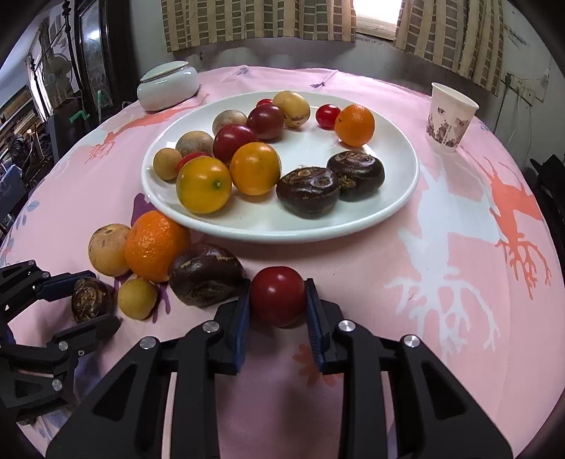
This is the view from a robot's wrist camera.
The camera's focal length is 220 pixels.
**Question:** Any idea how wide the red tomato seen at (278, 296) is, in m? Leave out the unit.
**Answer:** 0.028

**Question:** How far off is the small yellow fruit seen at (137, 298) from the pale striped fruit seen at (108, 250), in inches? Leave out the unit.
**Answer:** 1.6

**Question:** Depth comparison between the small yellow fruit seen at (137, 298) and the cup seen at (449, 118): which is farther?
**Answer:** cup

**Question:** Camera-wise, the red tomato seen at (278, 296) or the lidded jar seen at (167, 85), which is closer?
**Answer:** red tomato

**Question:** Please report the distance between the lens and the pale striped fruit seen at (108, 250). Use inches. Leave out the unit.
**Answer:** 4.4

